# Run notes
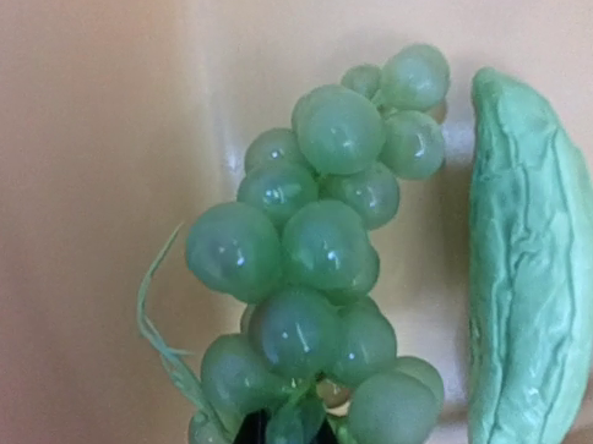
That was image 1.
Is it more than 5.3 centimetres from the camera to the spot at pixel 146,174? Yep
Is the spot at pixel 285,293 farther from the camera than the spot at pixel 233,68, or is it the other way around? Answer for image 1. The spot at pixel 233,68
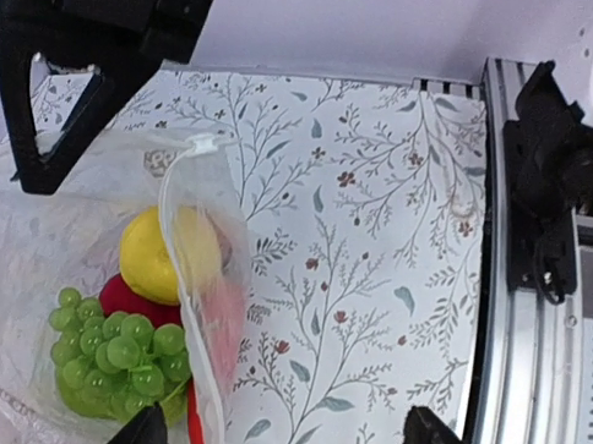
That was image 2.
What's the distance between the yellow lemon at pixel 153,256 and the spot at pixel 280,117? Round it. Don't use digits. Twenty-seven centimetres
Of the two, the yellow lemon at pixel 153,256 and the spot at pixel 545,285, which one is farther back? The spot at pixel 545,285
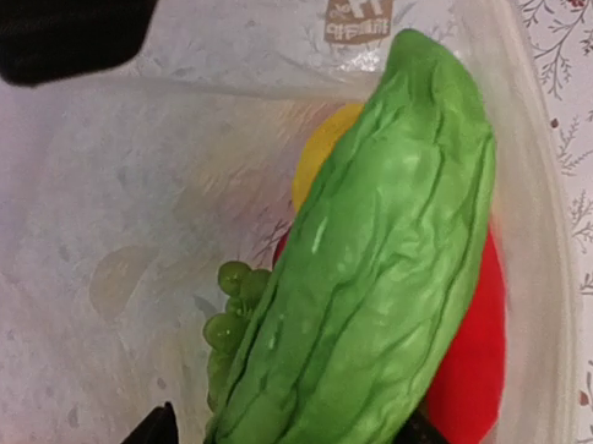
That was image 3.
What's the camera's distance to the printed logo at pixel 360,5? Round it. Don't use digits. Thirty-four centimetres
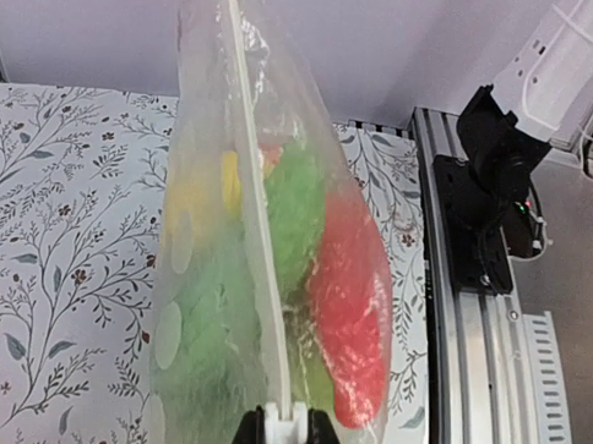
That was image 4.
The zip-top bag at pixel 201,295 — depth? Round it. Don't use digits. Fifteen centimetres
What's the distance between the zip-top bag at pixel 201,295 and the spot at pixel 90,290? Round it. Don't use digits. Twenty-five centimetres
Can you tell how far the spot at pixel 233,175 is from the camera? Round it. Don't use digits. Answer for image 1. Fifteen centimetres
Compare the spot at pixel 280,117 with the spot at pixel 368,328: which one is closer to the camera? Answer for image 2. The spot at pixel 368,328
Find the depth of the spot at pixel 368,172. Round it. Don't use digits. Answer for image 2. Forty-two centimetres
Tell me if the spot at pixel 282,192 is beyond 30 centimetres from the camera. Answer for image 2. Yep
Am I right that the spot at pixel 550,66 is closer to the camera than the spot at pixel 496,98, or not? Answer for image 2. Yep
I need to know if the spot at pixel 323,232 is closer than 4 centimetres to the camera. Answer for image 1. Nope
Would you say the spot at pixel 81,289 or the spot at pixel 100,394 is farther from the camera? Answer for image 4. The spot at pixel 81,289
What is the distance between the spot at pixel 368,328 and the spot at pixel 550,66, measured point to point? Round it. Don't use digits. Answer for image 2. Twenty-six centimetres
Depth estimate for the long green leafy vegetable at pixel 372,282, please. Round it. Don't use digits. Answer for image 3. Eight centimetres
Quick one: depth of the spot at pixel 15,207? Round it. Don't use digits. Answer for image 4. Thirty-nine centimetres
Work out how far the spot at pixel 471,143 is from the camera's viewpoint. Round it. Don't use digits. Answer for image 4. Thirty-six centimetres
